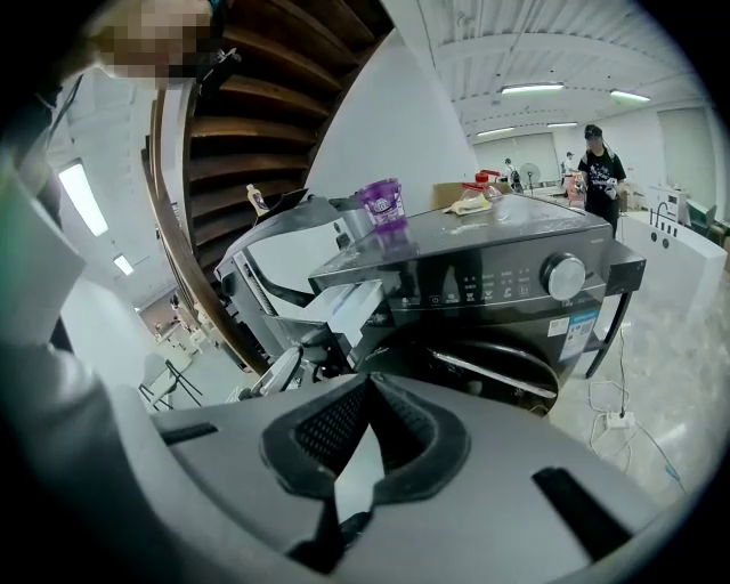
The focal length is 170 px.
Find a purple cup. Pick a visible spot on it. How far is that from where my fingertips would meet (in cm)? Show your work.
Where the fingertips would meet: at (358, 370), depth ≈ 10.7 cm
Purple cup: at (382, 203), depth ≈ 59.1 cm
Ahead = object depth − fingertip depth = 59.1 − 10.7 = 48.4 cm
Right of the fingertips ≈ 5.5 cm
Down from the fingertips ≈ -36.7 cm
Distance = √(ahead² + right² + down²) = √(48.4² + 5.5² + (-36.7)²) = 61.0 cm
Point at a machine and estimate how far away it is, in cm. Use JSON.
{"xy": [503, 284], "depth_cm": 21.4}
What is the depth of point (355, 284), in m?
0.33
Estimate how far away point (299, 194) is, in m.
0.66
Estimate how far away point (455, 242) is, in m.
0.24
